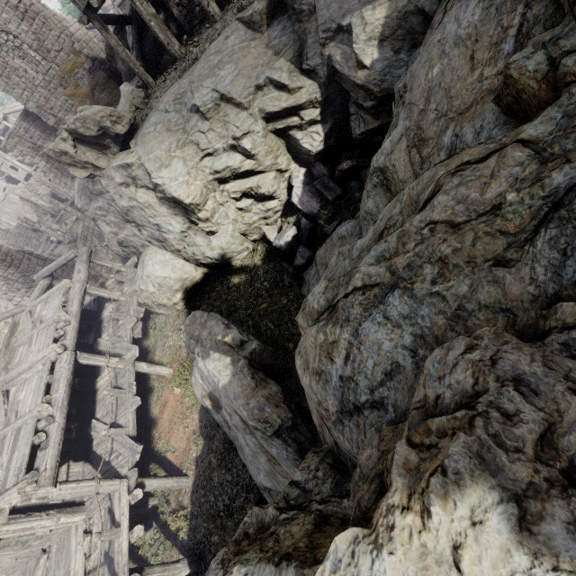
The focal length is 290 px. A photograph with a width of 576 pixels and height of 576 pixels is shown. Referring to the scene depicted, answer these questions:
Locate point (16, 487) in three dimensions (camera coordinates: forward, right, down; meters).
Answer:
(7.44, -7.01, 5.15)

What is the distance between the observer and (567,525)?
3.37 feet

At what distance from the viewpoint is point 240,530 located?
3320 mm

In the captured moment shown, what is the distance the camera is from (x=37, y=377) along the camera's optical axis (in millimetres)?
9953

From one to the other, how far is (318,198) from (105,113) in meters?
8.96

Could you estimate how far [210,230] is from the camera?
40.2 ft

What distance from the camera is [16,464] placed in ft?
26.6

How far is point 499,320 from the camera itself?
2.12 m

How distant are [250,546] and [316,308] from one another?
260 cm

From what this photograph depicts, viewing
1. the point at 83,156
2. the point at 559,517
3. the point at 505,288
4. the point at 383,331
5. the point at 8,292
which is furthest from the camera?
the point at 8,292

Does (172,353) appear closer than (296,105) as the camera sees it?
No

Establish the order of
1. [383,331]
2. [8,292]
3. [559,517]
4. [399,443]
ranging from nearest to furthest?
[559,517]
[399,443]
[383,331]
[8,292]

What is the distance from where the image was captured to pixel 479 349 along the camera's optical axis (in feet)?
4.95

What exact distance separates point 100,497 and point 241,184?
470 inches

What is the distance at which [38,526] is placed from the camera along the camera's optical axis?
863 centimetres

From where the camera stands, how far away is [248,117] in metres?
10.0

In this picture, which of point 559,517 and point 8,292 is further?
point 8,292

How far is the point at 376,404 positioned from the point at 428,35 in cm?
756

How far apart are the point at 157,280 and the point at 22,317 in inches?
230

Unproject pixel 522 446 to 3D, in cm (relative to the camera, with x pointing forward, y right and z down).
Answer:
(117, 95, 64)

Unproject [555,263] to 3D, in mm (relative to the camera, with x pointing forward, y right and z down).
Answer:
(2059, 1914, -177)

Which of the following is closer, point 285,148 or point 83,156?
point 285,148

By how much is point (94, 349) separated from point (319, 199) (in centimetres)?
1292
